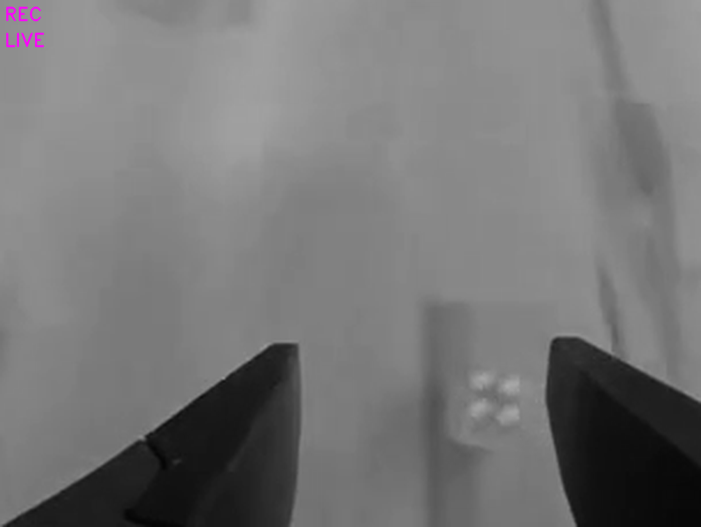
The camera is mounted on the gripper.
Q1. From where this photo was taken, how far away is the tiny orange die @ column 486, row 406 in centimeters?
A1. 15.3cm

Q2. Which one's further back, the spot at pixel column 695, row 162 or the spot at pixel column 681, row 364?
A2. The spot at pixel column 695, row 162

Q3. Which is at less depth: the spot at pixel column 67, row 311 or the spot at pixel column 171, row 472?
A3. The spot at pixel column 171, row 472

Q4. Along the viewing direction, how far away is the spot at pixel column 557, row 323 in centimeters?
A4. 17.0cm

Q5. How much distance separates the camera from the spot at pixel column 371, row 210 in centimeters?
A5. 18.1cm

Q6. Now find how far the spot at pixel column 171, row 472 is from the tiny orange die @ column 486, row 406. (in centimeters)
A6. 9.6cm

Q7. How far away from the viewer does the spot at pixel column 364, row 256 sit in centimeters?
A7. 17.4cm

